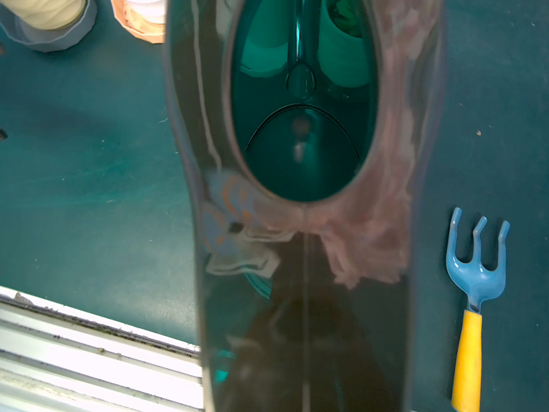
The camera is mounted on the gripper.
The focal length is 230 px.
(1) What's the depth of the spot at (163, 357) in this frame?
Solution: ~0.316 meters
(2) Could you estimate how far the spot at (59, 197) is from the camera?
Solution: ~0.357 meters
(3) Looking at this photo, what's the depth of the spot at (544, 360)?
Solution: ~0.279 meters
(4) Out of the spot at (91, 347) and the spot at (98, 60), which one is the farther away?
Solution: the spot at (98, 60)
(5) Where along the depth axis is the spot at (528, 25), counting from the camera?
Solution: ~0.350 meters
(6) Depth reading at the spot at (503, 251)?
Solution: ~0.291 meters
